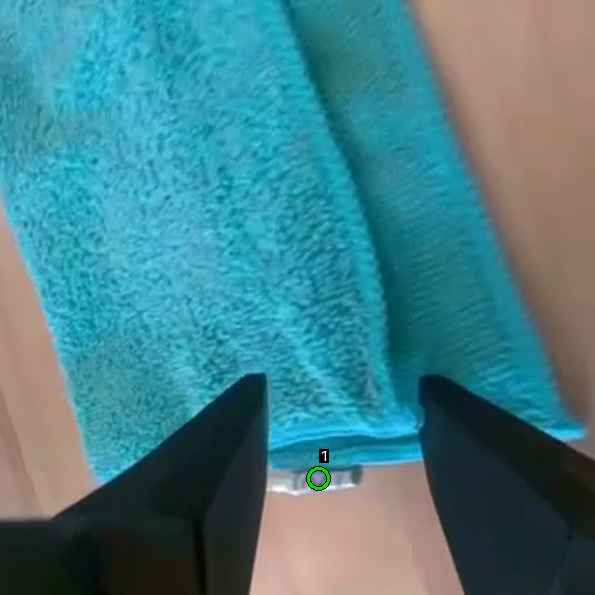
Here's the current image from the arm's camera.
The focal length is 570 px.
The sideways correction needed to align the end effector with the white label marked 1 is 0.2 inches left.
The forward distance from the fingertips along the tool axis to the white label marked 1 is 0.6 inches.
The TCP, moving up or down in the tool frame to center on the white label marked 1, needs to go 1.1 inches down.
